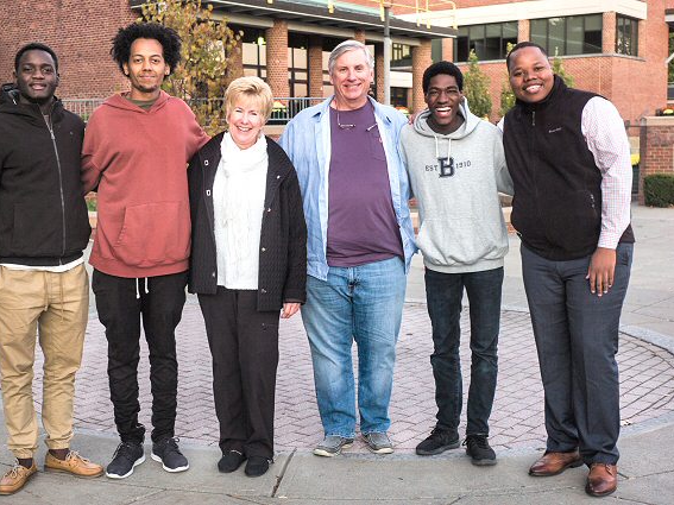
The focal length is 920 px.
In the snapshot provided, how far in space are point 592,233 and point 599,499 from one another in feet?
3.92

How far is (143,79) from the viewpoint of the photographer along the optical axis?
434cm

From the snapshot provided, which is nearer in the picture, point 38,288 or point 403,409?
point 38,288

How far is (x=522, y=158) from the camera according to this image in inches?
172

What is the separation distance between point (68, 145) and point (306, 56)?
97.4 ft

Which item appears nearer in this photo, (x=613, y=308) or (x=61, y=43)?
(x=613, y=308)

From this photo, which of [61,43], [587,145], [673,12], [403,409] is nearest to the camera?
[587,145]

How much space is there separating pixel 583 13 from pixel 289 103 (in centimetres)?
2288

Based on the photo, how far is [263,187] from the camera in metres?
4.45

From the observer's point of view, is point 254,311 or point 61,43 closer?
point 254,311

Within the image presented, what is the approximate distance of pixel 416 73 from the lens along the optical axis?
3525 cm

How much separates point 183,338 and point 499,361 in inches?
105

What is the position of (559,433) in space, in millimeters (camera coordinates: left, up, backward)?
(-1090, -887, -4562)

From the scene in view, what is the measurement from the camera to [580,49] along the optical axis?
151 ft

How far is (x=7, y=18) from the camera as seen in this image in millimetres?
28696

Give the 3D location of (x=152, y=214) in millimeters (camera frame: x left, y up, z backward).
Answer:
(874, 180, -4326)

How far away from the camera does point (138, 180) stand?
431cm

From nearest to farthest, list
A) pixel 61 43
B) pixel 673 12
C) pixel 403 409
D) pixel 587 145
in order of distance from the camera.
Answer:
pixel 587 145 → pixel 403 409 → pixel 61 43 → pixel 673 12

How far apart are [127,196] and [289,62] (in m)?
29.2

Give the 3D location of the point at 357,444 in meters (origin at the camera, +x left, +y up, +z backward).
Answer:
(-0.11, -1.03, -4.95)

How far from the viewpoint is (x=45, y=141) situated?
13.8 feet

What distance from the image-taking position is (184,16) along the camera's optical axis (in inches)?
633

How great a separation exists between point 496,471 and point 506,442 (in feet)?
1.78
